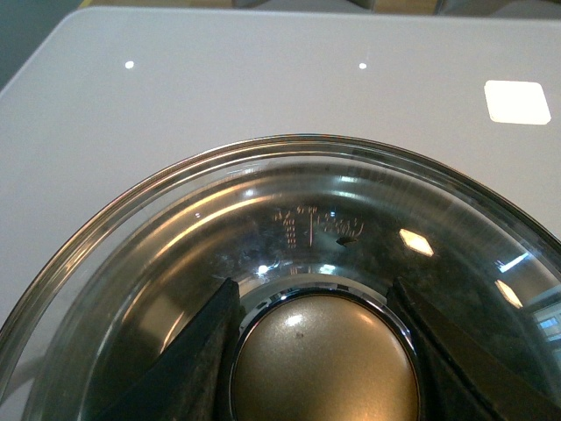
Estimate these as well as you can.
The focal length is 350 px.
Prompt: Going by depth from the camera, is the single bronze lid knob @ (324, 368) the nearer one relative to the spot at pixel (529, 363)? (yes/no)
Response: yes

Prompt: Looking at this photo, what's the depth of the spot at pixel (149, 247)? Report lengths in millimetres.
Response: 176 mm

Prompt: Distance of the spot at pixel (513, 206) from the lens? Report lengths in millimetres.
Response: 164 mm

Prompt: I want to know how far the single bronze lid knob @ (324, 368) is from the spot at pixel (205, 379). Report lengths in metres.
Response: 0.028 m

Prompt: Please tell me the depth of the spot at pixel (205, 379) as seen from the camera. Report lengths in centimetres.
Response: 6.5 cm

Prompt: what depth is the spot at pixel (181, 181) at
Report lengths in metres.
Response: 0.181 m

